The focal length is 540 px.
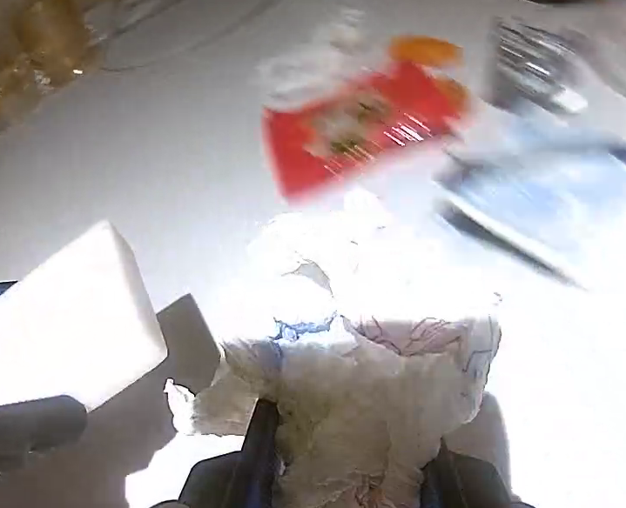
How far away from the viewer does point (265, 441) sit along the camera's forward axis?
0.100 meters

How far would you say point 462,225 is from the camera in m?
0.283

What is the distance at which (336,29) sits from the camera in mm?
408

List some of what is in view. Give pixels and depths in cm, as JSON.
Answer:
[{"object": "crumpled white paper towel", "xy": [371, 406], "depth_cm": 9.9}]

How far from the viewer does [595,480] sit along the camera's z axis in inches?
7.23

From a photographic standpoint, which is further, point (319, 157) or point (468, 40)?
point (468, 40)

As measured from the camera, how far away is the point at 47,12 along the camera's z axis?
0.490 metres

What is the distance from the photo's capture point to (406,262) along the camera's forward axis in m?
0.109

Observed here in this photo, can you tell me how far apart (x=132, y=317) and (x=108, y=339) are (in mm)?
10

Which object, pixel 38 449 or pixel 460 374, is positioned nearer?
pixel 460 374

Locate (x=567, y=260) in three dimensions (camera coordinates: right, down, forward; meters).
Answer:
(0.121, 0.002, 0.236)

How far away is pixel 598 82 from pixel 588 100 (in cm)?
2.7

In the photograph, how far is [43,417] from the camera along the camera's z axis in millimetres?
139

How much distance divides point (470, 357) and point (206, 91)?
1.291 feet

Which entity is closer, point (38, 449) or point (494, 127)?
point (38, 449)

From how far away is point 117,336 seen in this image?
0.155 m

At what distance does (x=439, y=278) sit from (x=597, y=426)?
0.150 meters

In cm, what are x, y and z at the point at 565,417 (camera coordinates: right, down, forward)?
(10.8, 6.9, 20.4)
